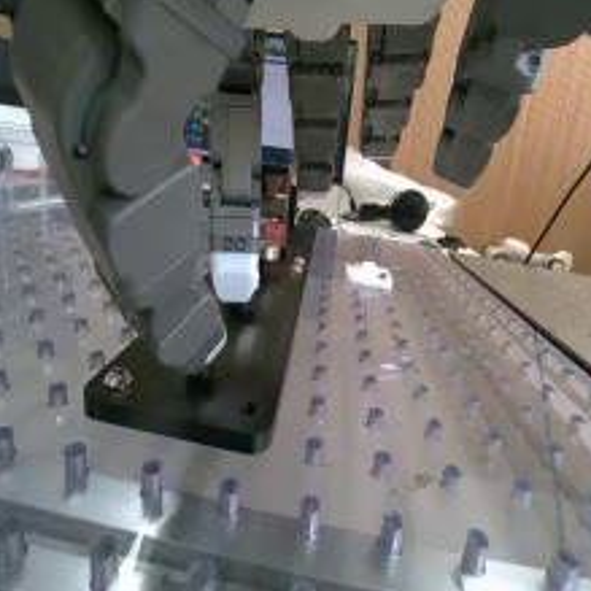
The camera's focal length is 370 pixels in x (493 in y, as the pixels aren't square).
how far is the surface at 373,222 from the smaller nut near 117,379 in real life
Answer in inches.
Looks like 43.2 in.
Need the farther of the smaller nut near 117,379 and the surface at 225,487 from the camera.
The smaller nut near 117,379 sits farther back.
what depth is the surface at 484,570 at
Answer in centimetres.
Looks like 10.0 cm.
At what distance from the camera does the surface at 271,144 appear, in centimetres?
It's roughly 118.1 cm from the lens.
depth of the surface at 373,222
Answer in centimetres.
Somewhere near 117.0 cm.
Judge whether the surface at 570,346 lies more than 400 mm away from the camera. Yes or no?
no
